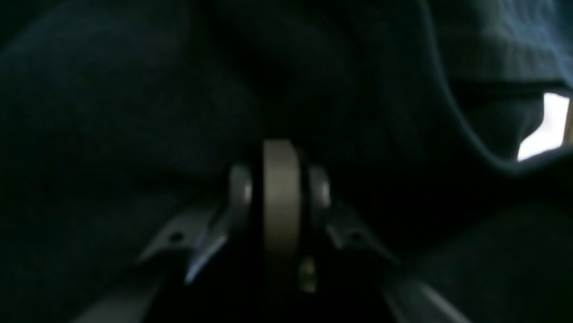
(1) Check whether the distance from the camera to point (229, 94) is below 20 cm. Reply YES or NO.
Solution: YES
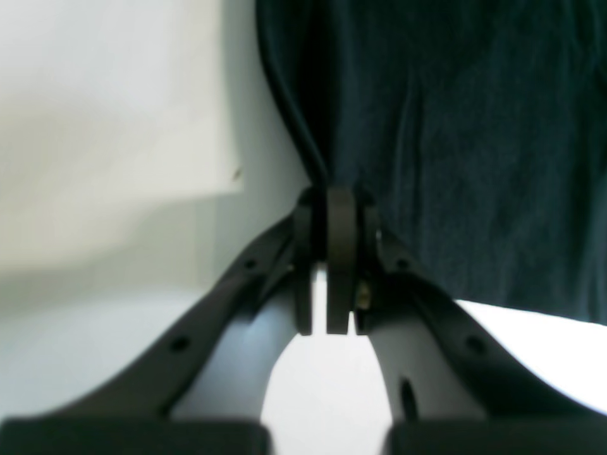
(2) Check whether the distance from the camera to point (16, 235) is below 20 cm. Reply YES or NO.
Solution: YES
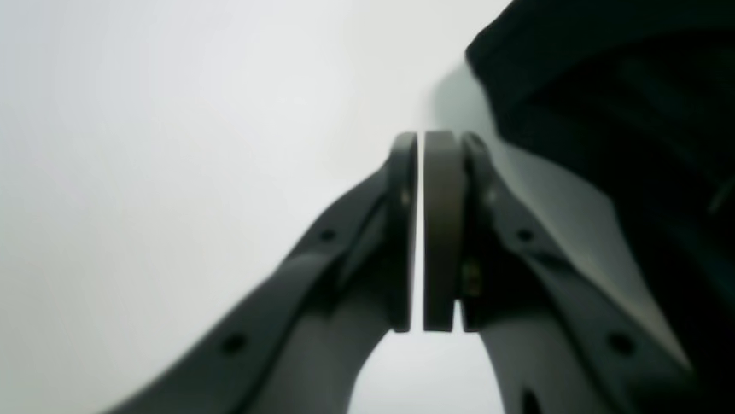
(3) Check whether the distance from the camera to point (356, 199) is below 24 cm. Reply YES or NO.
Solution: YES
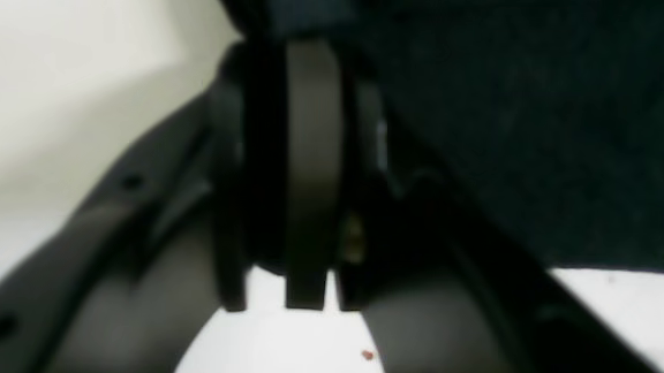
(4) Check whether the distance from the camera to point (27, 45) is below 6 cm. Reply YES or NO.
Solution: NO
